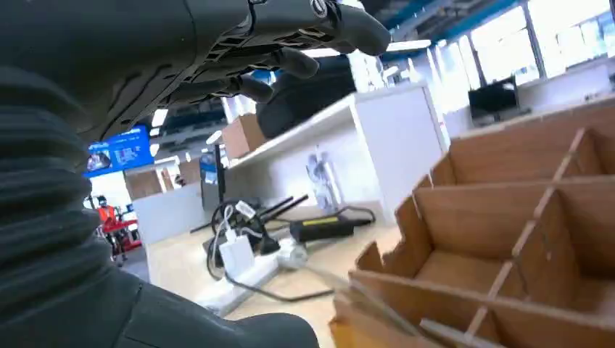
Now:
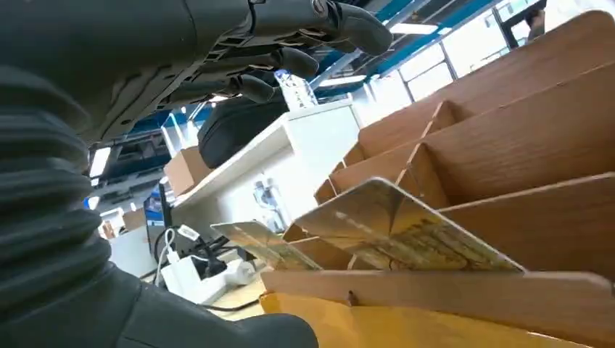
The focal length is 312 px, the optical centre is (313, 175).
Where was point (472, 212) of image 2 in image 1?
out of view
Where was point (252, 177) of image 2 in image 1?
[306, 148]
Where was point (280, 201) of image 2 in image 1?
[332, 176]
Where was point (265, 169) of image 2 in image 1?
[320, 142]
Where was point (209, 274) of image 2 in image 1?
[262, 252]
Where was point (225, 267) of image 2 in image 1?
[278, 248]
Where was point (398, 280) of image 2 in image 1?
out of view
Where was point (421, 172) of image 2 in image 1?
[550, 228]
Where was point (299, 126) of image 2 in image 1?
[366, 108]
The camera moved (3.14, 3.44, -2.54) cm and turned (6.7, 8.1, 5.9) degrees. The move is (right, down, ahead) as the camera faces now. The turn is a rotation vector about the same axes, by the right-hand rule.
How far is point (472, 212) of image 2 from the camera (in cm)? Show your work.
In image 1: out of view, so can't triangulate
Depth ≈ 11.6 cm
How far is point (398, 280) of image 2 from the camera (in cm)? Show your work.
In image 1: out of view, so can't triangulate
Depth ≈ 11.6 cm
